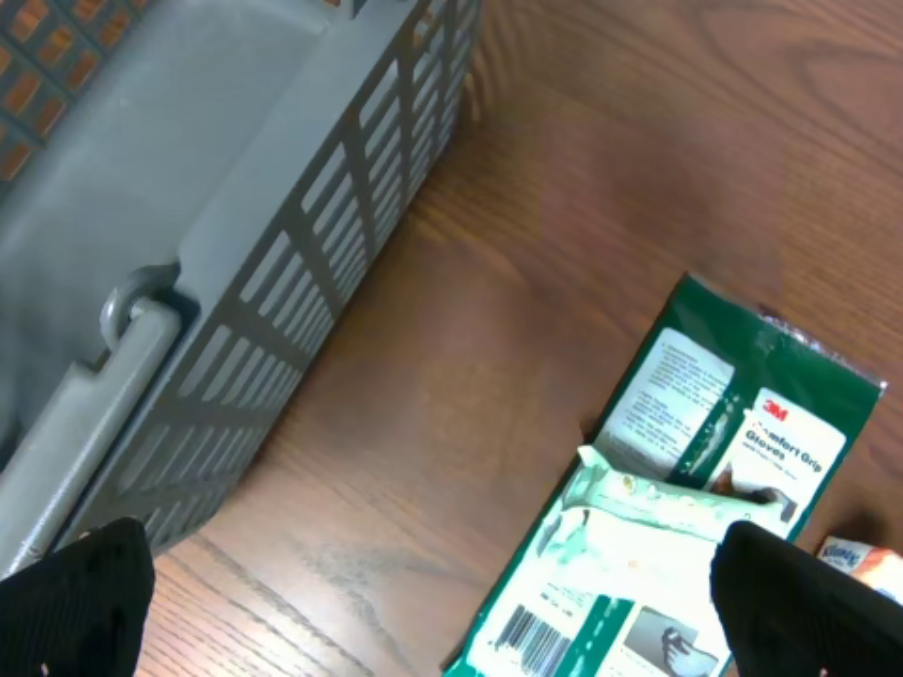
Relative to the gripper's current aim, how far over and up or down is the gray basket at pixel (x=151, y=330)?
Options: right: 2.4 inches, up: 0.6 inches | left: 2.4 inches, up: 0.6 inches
left: 2.4 inches, up: 0.6 inches
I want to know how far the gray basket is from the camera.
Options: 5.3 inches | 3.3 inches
5.3 inches
